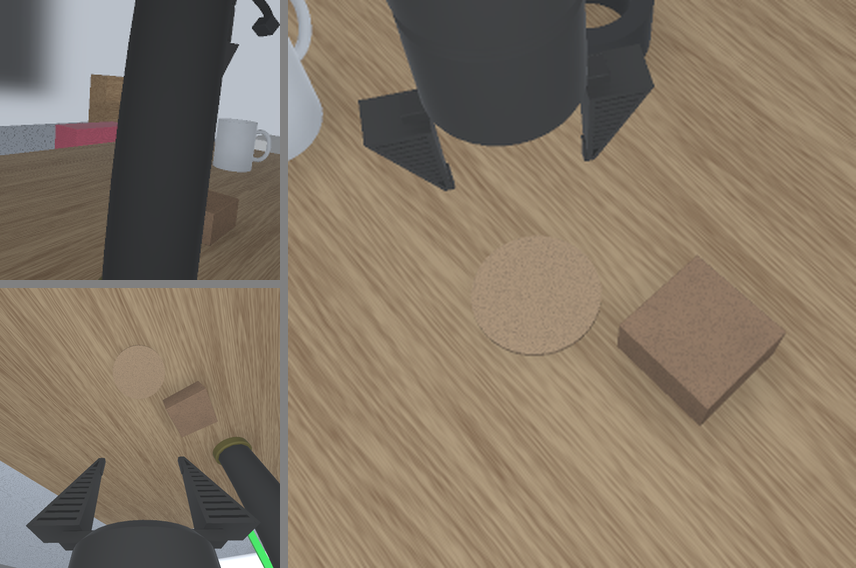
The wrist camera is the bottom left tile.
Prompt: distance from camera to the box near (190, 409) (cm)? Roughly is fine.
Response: 28

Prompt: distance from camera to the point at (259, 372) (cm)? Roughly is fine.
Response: 28

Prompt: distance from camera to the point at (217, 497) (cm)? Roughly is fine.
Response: 9

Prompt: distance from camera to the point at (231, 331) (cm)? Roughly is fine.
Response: 24

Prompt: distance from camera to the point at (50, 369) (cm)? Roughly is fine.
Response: 27

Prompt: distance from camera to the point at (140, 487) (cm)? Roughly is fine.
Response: 49

